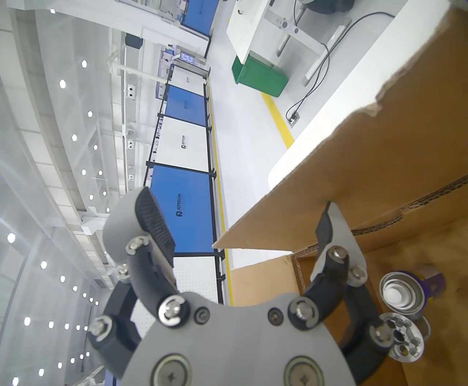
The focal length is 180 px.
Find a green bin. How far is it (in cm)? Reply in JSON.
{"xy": [261, 74], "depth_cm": 151.4}
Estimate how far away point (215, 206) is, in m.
2.94
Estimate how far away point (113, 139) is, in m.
8.15
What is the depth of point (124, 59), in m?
6.05
